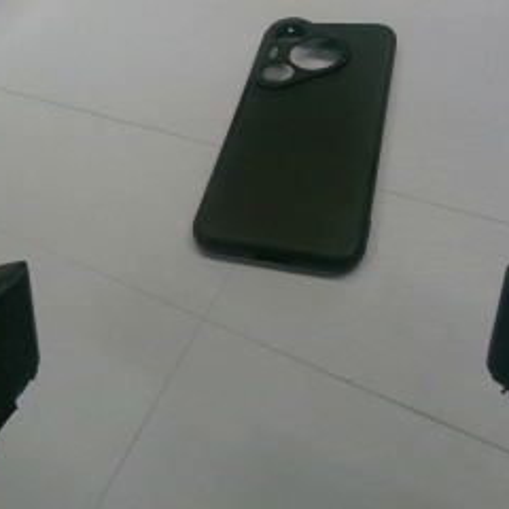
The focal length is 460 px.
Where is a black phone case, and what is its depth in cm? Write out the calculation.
Location: (285, 206)
Opposite edges: (229, 128), (378, 153)
Span in the image = sqrt((378 - 229)^2 + (153 - 128)^2) = 151 px
Real span ≈ 7.6 cm
Depth = focal length * real span / span in the image = 460 * 7.6 / 151 = 23.2 cm
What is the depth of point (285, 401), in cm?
17.5
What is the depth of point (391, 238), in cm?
20.3
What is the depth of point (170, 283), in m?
0.212
